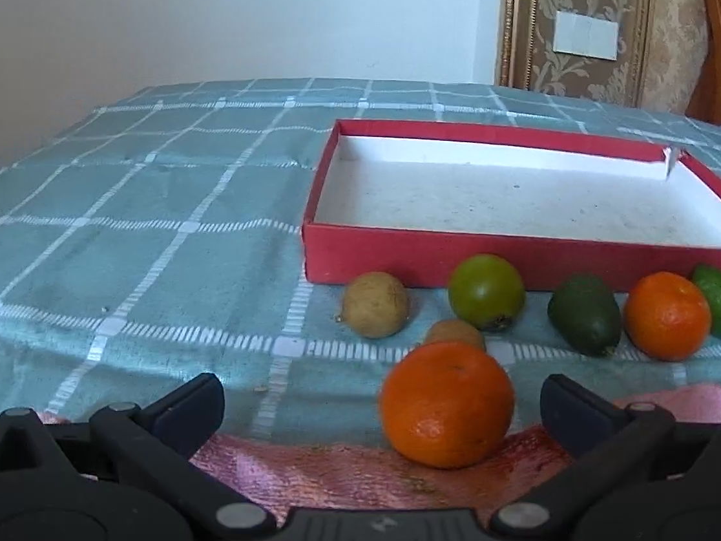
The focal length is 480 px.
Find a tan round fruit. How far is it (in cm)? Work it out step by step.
Pixel: (376, 304)
Opposite edges: (342, 299), (409, 311)
Apparent span = √((409 - 342)² + (311 - 299)²) = 68 px
True span ≈ 2.9 cm
Distance from the camera = focal length · true span / apparent span = 480 · 2.9 / 68 = 20.5 cm
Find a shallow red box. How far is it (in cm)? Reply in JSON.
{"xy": [404, 200], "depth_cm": 32.5}
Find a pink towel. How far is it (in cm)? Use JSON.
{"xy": [318, 477], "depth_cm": 13.0}
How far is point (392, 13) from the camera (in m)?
0.866
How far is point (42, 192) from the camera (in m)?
0.334
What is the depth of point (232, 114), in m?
0.522
